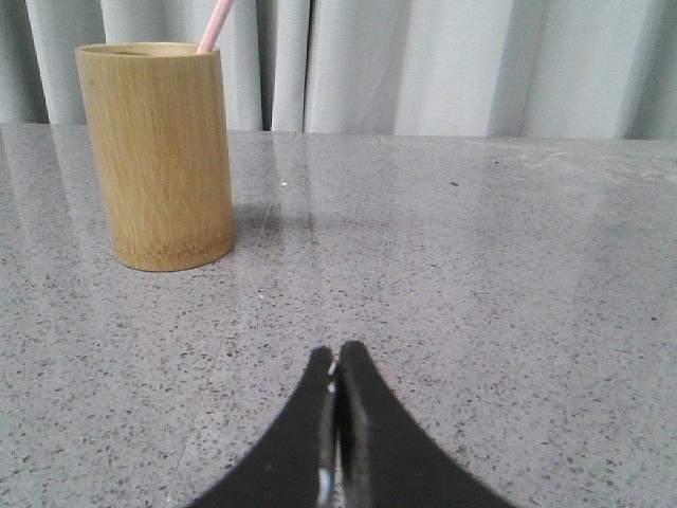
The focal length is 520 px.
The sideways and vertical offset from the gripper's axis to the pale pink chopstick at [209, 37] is 7.5 cm to the left and 7.5 cm up.
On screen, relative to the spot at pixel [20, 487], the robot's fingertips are higher.
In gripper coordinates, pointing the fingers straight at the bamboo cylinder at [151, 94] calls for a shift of 10.2 cm to the left and 4.6 cm up.
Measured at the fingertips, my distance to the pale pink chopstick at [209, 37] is 24.2 cm.
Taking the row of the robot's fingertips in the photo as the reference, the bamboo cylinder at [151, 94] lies above it.
